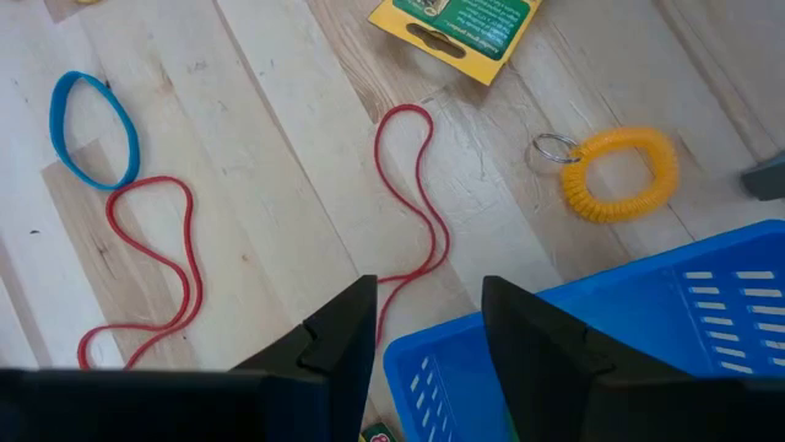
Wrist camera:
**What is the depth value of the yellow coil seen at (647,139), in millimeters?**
About 196 mm.

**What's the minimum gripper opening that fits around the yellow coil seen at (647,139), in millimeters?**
About 56 mm.

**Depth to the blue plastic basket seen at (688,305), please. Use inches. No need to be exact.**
About 7 in.

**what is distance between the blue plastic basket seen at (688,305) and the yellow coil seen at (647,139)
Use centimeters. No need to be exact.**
About 8 cm.

